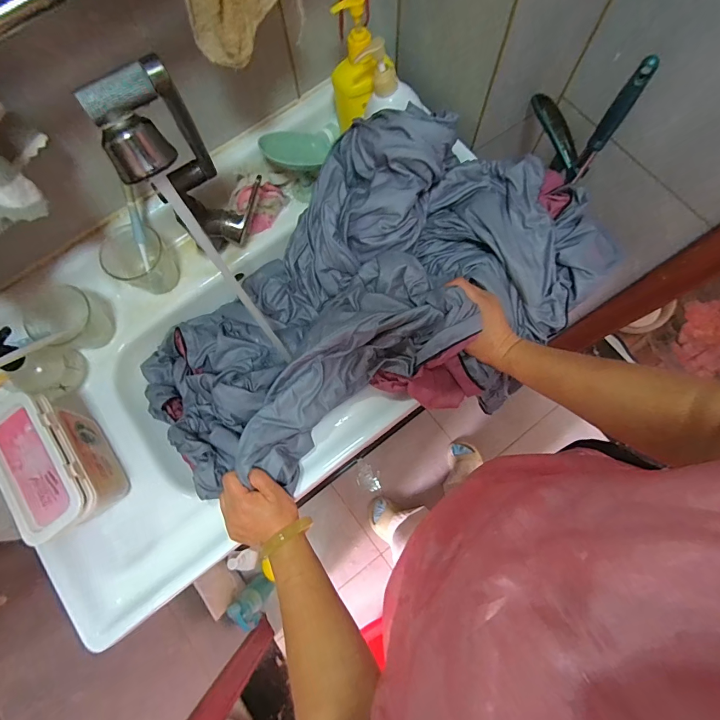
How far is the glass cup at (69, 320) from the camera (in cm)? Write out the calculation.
Edges: (23, 310), (115, 322)
Actual size ≈ 13.3 cm
Size in pixels = √((115 - 23)² + (322 - 310)²) = 93 px
Focal length ≈ 390 px
Depth = focal length · actual size / size in pixels = 390 · 13.3 / 93 = 55.8 cm
